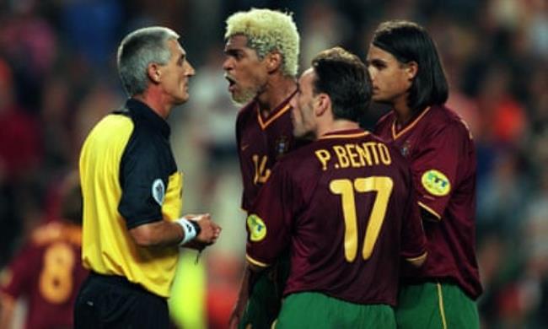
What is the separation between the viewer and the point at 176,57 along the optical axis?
54.7 ft

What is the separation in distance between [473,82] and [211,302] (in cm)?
930

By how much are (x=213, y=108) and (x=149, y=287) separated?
50.5 ft

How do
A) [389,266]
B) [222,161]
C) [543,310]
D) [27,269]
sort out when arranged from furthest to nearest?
[222,161] > [543,310] > [27,269] > [389,266]

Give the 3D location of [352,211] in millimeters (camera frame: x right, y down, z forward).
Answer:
(370, 219, 15664)

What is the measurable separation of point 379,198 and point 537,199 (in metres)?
14.7

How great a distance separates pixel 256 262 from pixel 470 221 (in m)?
1.37

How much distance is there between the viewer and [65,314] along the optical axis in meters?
21.6

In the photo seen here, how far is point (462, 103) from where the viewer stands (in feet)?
107

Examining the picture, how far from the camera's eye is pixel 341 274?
15711 mm

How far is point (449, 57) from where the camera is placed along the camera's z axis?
33656 mm

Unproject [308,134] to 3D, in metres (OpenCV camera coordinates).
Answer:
(0.17, -0.14, 16.02)

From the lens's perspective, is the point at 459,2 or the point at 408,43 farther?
the point at 459,2

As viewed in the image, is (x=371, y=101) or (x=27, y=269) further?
(x=27, y=269)

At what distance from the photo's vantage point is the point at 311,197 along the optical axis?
51.3 feet

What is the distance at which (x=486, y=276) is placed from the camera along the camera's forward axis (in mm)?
29609

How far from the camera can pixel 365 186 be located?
15734mm

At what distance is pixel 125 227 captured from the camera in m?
16.4

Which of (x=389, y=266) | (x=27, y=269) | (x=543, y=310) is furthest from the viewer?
(x=543, y=310)

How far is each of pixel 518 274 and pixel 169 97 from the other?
1319 cm

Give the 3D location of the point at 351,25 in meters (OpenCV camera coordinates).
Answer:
(0.79, -1.41, 34.03)

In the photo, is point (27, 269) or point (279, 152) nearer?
point (279, 152)

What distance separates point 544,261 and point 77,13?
24.1 feet
